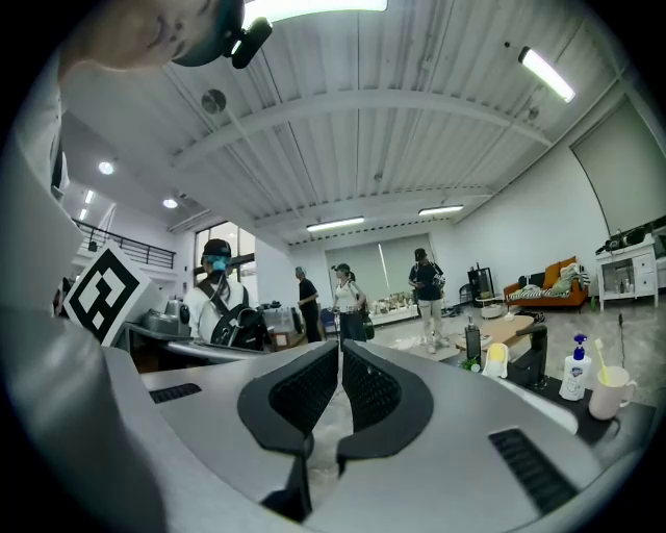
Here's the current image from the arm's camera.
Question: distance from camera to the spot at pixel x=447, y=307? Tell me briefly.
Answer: Somewhere near 3.74 metres.

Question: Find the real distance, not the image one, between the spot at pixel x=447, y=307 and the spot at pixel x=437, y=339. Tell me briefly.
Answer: Estimated: 2.16 metres.

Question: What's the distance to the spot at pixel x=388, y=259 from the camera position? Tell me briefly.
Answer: The spot at pixel x=388, y=259 sits about 4.58 metres away.

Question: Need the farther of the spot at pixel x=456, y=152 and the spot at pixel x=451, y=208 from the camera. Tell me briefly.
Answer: Farther: the spot at pixel x=451, y=208

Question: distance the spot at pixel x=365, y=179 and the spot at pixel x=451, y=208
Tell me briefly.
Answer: ~2.07 metres

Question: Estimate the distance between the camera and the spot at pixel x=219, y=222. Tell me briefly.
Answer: Depth: 5.33 metres.

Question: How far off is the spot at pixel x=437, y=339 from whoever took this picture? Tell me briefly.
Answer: Around 2.13 metres.

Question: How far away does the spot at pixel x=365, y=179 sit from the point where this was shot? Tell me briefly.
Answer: 2.31 metres, roughly.

